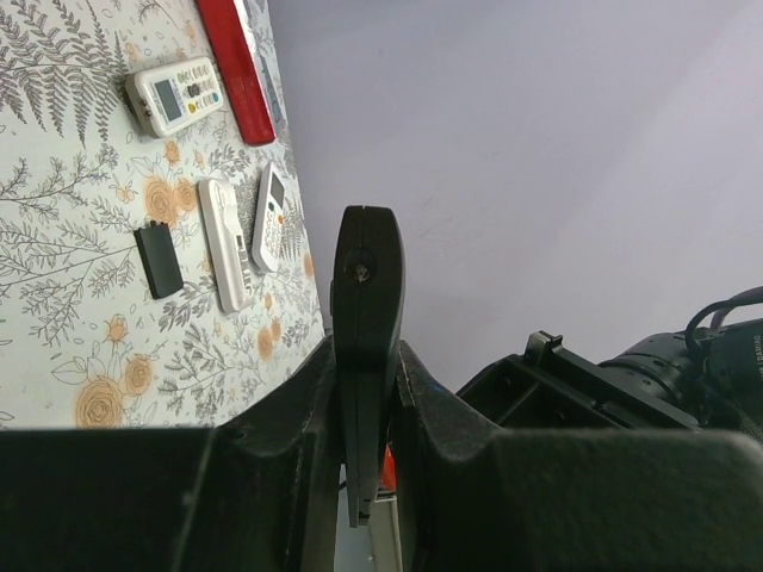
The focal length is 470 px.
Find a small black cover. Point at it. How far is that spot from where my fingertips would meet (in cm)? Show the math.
Where the fingertips would meet: at (367, 346), depth ≈ 14.9 cm
Small black cover: at (157, 260), depth ≈ 36.7 cm
Ahead = object depth - fingertip depth = 36.7 - 14.9 = 21.8 cm
Right of the fingertips ≈ -16.8 cm
Down from the fingertips ≈ -4.2 cm
Distance = √(ahead² + right² + down²) = √(21.8² + (-16.8)² + (-4.2)²) = 27.8 cm
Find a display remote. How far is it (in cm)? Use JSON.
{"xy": [177, 95], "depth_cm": 38.6}
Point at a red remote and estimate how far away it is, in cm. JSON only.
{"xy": [239, 60], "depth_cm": 50.1}
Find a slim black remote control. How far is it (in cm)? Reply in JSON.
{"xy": [367, 298], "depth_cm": 8.5}
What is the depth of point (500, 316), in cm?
78.7
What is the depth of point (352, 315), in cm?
8.3
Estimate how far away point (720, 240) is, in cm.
70.3
